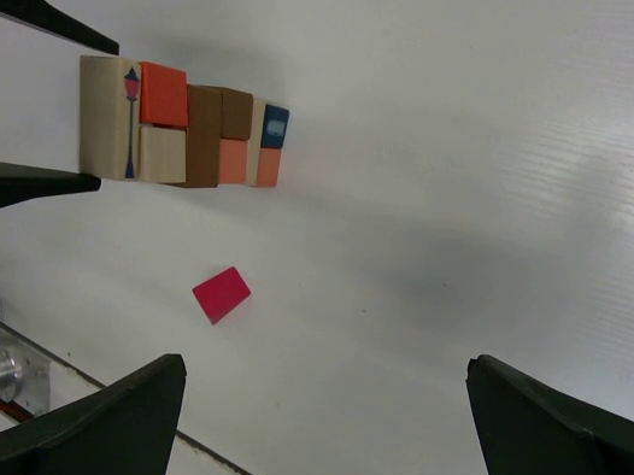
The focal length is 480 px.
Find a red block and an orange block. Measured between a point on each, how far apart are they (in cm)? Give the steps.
Red block: at (219, 294), depth ≈ 40.4 cm
Orange block: at (163, 83), depth ≈ 25.2 cm
Difference across the image ≈ 11.3 cm
Depth difference = 40.4 − 25.2 = 15.2 cm
Total distance = √(difference across the image² + depth difference²) = √(11.3² + 15.2²) = 18.9 cm
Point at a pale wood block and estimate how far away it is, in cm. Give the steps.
Location: (110, 78)
Opposite edges: (108, 177), (111, 57)
Span in pixels = √((111 − 108)² + (177 − 57)²) = 120 px
Real span ≈ 5.8 cm
Depth = focal length × real span ÷ span in pixels = 480 × 5.8 ÷ 120 = 23.2 cm
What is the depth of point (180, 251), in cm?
43.8
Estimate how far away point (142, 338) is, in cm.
48.5
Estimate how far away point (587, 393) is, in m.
0.30
